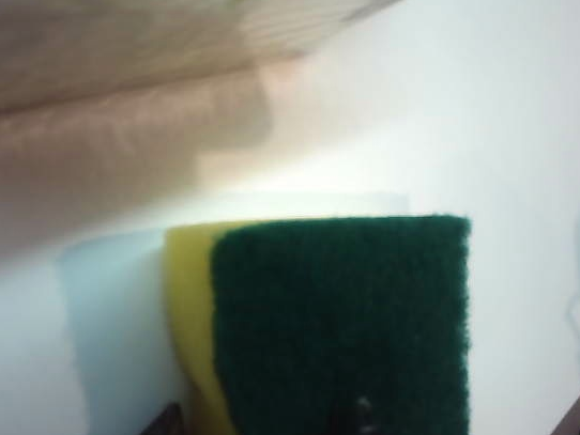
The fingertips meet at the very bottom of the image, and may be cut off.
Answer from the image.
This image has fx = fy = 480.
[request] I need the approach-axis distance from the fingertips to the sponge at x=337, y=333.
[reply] 5 millimeters
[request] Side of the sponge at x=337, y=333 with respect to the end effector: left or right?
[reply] Right
